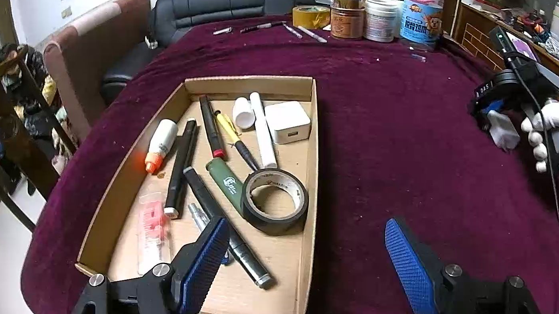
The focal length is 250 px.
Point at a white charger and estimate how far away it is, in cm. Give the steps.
Position in the image: (288, 128)
Edge pixels: (269, 126), (309, 117)
Span in the image = sqrt((309 - 269)^2 + (126 - 117)^2) = 41 px
Real span: about 4.7 cm
Depth = focal length * real span / span in the image = 250 * 4.7 / 41 = 28.7 cm
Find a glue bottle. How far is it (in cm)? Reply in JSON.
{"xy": [160, 144], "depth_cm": 25.2}
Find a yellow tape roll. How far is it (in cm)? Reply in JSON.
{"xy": [311, 16], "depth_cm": 58.2}
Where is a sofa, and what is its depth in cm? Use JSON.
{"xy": [232, 2], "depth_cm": 125.3}
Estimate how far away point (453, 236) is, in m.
0.199
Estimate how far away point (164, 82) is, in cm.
40.2
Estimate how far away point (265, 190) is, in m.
0.236
